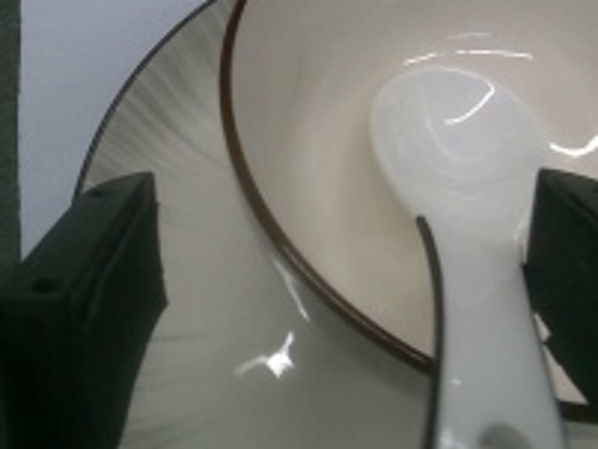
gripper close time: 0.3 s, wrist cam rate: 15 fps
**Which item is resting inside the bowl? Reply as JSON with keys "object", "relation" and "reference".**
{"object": "spoon", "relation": "in", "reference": "bowl"}

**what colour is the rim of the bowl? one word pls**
Brown

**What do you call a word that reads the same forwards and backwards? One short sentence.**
It's called a palindrome.

**I'd like to know the distance between the white spoon at x=456, y=135 and the spot at pixel x=224, y=441. Measure in centimeters.**
8.7 cm

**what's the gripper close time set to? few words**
0.3 s

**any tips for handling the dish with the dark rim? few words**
Grip gently, it may chip

